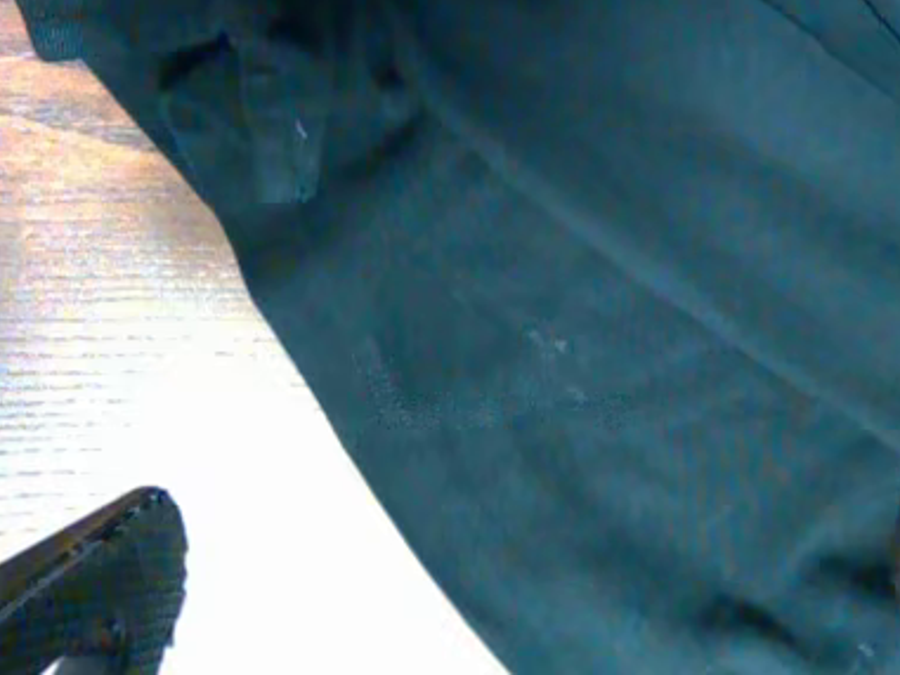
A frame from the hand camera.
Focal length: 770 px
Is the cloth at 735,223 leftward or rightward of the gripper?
Right
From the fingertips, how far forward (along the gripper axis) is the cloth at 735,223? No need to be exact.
Approximately 14 centimeters
